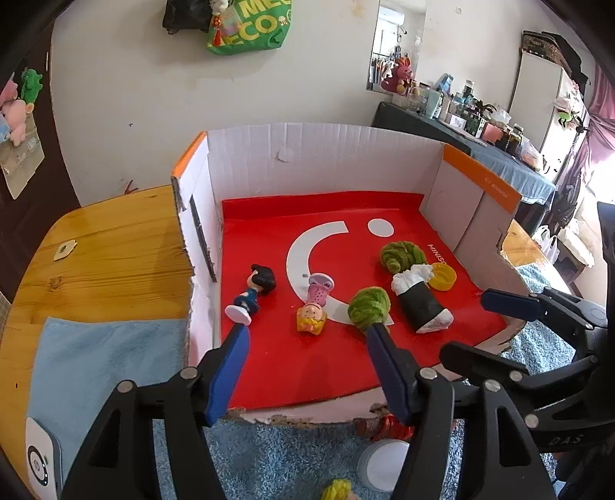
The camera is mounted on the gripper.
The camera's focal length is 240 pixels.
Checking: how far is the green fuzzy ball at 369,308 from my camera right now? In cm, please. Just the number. 16.1
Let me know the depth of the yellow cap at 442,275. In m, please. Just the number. 0.206
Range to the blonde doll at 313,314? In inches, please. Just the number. 6.4
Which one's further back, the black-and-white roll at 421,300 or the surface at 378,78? surface at 378,78
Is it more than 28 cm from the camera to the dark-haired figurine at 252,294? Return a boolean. false
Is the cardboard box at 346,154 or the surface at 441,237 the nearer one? cardboard box at 346,154
